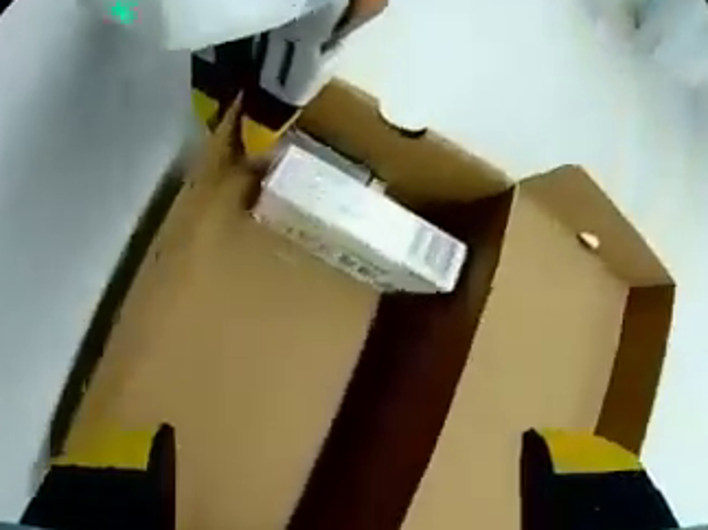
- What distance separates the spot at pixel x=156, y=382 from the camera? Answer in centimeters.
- around 25cm
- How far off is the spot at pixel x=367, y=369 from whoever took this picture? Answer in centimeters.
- around 30cm
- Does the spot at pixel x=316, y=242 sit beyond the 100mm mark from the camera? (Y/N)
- Y
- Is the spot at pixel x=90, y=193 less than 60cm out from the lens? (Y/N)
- Y
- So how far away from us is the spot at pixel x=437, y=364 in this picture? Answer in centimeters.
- around 24cm
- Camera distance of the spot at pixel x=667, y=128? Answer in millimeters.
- around 472mm
